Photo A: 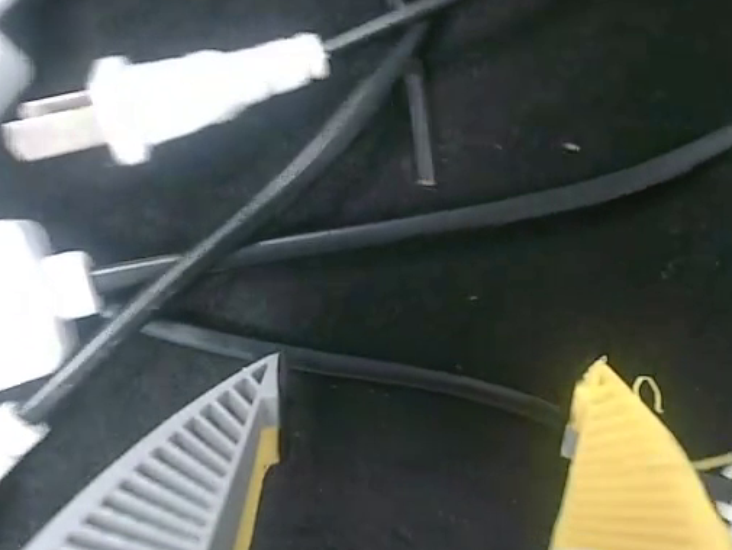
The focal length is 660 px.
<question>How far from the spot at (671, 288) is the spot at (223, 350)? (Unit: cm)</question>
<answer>9.3 centimeters.</answer>
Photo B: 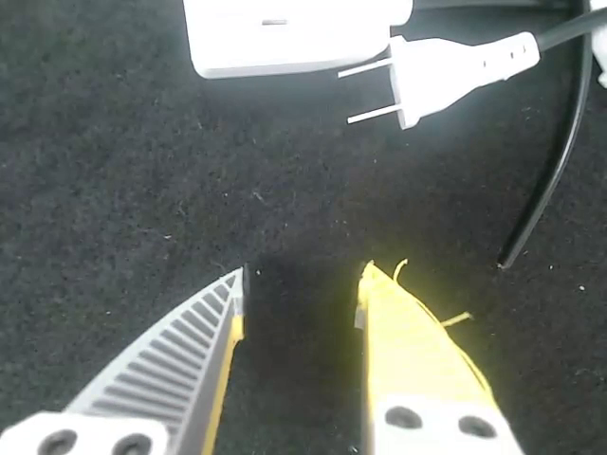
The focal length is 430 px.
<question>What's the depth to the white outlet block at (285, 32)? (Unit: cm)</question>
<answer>10.1 centimeters.</answer>
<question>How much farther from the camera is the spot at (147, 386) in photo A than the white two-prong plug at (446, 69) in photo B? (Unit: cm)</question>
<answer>2.0 centimeters.</answer>
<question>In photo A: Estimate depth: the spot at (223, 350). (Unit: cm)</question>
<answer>12.9 centimeters.</answer>
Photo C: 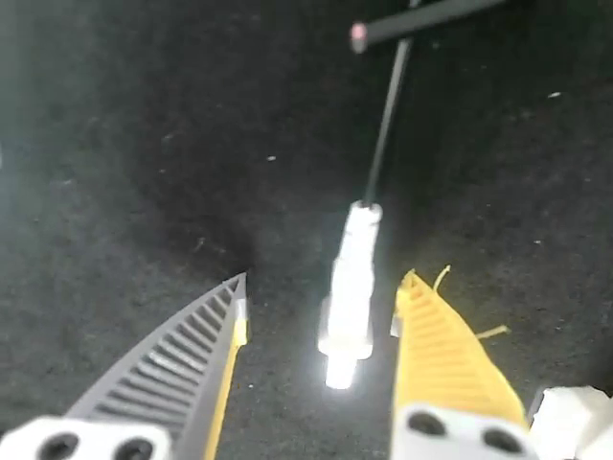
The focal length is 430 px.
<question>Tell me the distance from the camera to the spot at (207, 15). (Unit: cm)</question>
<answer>9.3 centimeters.</answer>
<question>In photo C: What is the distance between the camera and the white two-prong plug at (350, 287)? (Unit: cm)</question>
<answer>12.4 centimeters.</answer>
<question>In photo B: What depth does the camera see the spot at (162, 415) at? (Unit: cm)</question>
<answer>7.6 centimeters.</answer>
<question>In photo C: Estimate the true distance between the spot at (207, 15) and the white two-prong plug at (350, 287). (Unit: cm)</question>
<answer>7.8 centimeters.</answer>
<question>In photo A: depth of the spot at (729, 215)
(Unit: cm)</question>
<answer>13.9 centimeters.</answer>
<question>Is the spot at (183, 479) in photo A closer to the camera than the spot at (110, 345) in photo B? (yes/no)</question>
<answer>Yes.</answer>
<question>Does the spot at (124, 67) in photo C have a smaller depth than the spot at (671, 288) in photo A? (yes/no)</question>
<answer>Yes.</answer>
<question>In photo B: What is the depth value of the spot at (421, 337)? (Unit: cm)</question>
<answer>9.5 centimeters.</answer>
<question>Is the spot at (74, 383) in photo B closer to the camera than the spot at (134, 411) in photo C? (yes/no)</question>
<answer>No.</answer>
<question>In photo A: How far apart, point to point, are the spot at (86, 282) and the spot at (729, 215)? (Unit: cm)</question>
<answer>12.7 centimeters.</answer>
